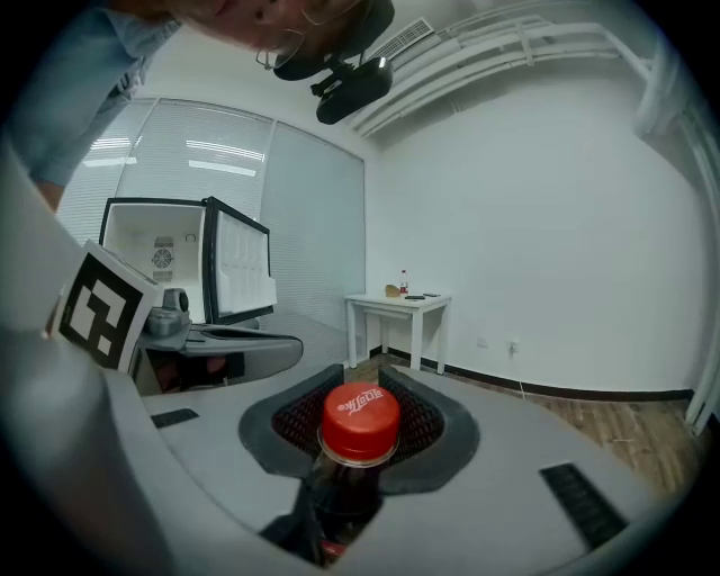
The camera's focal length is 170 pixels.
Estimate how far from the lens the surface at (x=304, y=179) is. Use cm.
Roughly 134.1 centimeters.

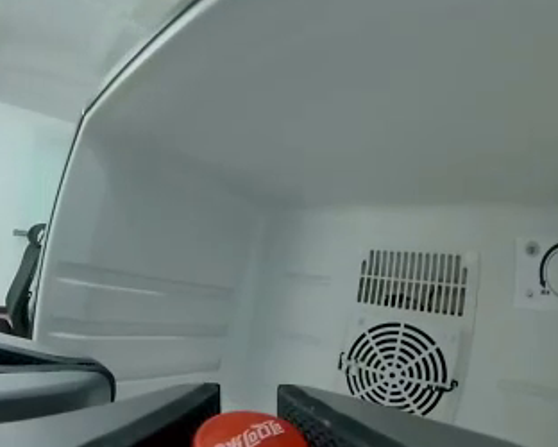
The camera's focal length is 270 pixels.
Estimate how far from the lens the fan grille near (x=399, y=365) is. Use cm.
Roughly 18.4 centimeters.

